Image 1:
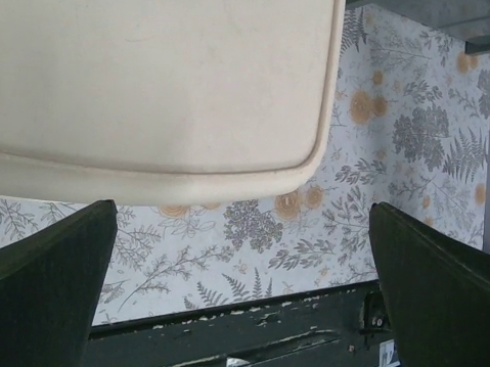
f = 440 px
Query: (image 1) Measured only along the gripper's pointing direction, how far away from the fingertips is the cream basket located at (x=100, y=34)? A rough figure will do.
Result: Approx. 8 cm.
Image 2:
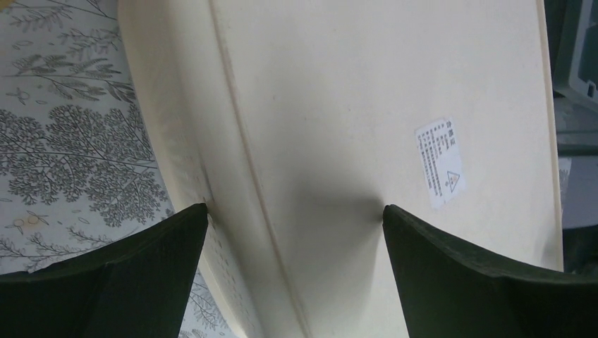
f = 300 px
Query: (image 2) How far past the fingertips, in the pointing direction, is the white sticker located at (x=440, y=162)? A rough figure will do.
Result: Approx. 3 cm.
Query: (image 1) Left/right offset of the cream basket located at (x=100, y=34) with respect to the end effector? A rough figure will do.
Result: 6 cm to the left.
